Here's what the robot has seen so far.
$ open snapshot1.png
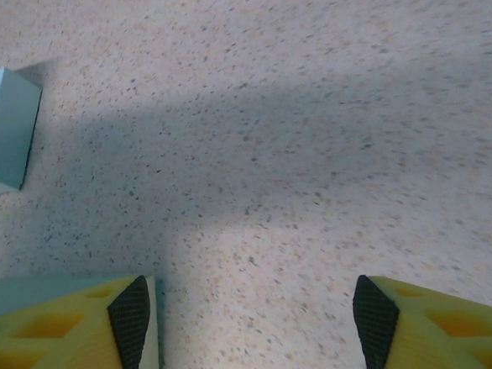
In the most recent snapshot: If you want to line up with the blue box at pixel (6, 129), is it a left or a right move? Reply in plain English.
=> Pretty sure it's left.
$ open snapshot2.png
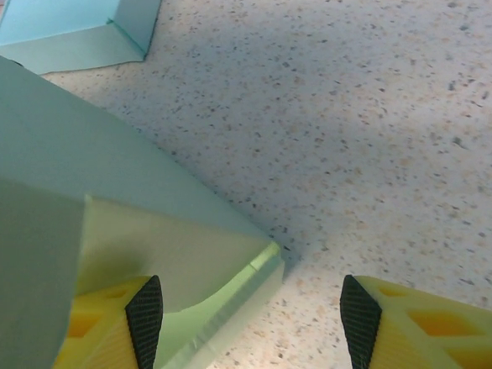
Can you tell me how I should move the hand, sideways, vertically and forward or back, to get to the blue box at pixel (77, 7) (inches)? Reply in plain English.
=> Looks like 5.4 in left, 2.9 in up and 8.7 in forward.
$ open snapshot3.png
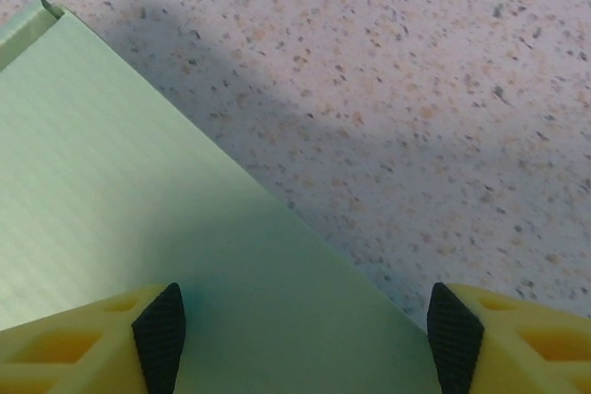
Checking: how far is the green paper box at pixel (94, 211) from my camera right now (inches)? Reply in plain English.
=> 3.9 in or so.
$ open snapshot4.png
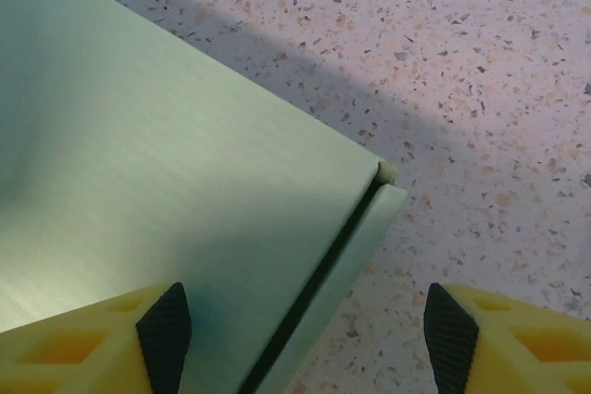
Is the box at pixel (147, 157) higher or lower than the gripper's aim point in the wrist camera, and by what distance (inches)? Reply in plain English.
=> Nudge it 1.0 in up.
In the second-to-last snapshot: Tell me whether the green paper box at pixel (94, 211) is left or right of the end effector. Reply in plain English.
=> Left, as far as I can tell.
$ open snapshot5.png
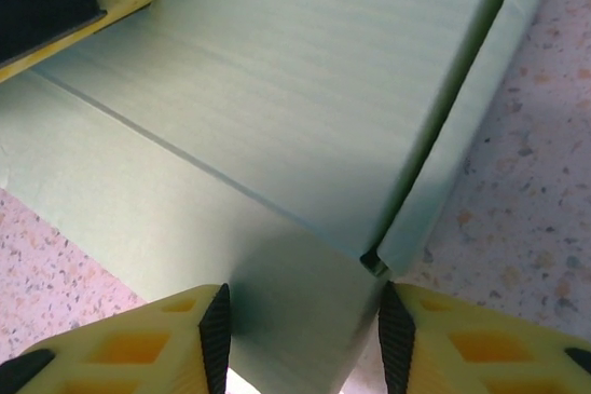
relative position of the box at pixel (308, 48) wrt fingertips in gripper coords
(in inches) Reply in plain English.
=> It's 0.0 in right, 2.0 in up and 1.1 in forward.
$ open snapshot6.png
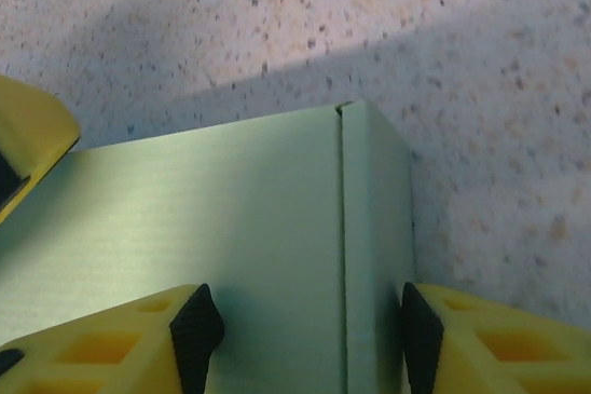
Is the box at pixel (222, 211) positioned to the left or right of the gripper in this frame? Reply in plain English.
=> I'm going with left.
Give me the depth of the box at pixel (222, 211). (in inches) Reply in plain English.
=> Approximately 3.9 in.
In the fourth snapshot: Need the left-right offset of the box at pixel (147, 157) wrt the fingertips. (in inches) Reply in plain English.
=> Roughly 1.5 in left.
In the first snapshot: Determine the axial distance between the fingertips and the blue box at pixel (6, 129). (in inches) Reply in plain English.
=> That'd be 8.2 in.
